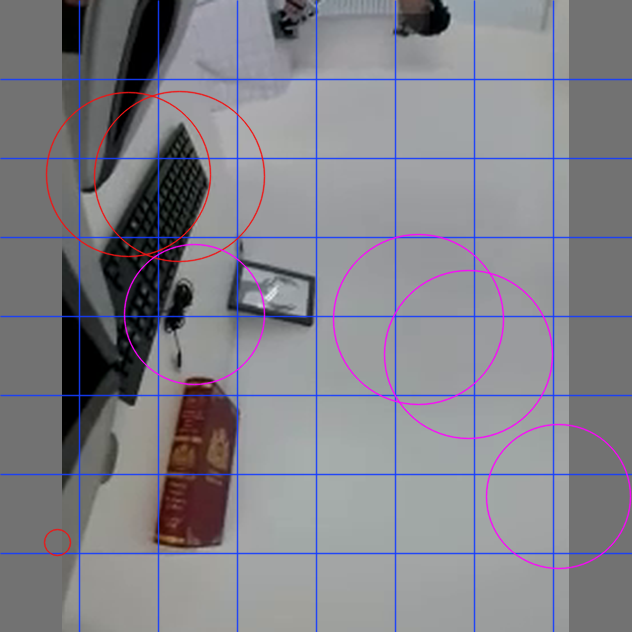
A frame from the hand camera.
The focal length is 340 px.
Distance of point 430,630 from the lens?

About 16.7 in

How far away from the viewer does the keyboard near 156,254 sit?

About 17.2 in

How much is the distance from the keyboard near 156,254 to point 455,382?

About 24.6 in

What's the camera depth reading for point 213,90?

About 67.7 in

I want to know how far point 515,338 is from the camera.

About 30.3 in

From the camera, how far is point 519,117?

About 59.6 in

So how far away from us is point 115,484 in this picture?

About 13.1 in

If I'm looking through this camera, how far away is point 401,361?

About 29.6 in

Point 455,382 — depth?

About 28.1 in

